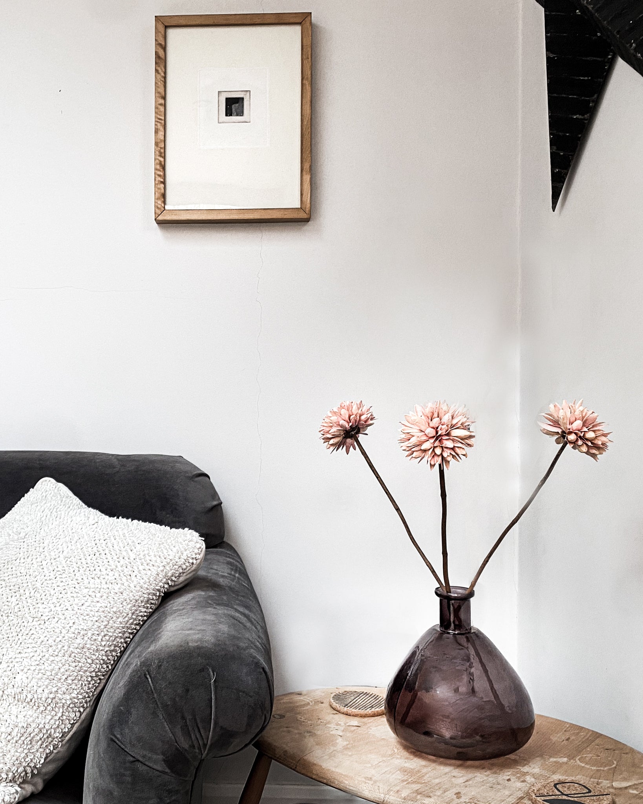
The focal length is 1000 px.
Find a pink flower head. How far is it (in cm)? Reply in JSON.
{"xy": [437, 433], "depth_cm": 157.9}
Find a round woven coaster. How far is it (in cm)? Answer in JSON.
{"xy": [358, 702], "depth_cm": 183.9}
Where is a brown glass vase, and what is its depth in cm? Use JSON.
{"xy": [459, 691], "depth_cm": 157.9}
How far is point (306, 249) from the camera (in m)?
2.275
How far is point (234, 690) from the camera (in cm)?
144.0
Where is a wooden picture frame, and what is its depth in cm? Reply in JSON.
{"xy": [162, 121], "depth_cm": 226.3}
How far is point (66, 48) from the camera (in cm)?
229.9
